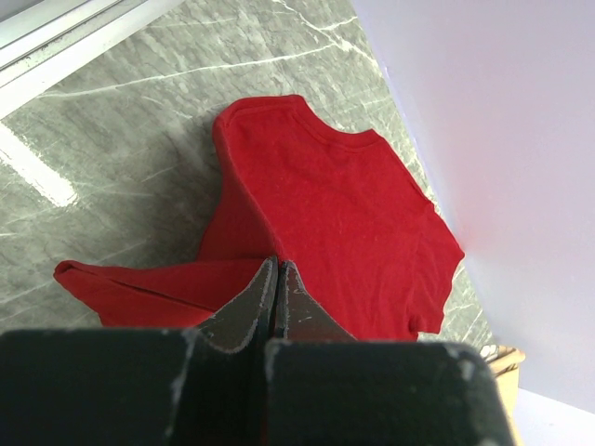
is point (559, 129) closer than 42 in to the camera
yes
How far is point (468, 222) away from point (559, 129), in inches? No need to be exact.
9
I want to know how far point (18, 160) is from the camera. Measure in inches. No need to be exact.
10
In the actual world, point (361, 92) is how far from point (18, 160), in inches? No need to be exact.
15
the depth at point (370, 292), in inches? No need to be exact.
20
